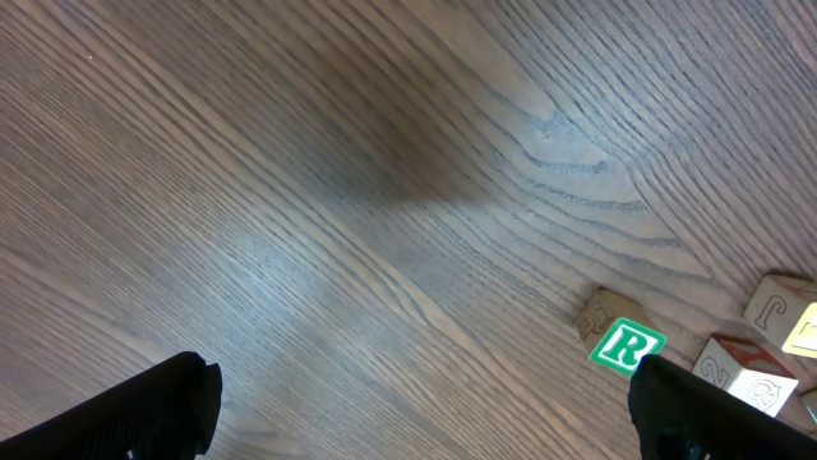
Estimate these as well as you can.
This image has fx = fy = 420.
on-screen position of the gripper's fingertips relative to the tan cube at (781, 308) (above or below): Below
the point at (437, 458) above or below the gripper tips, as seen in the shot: Below
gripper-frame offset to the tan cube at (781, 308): Right: 19 cm, down: 6 cm and forward: 10 cm
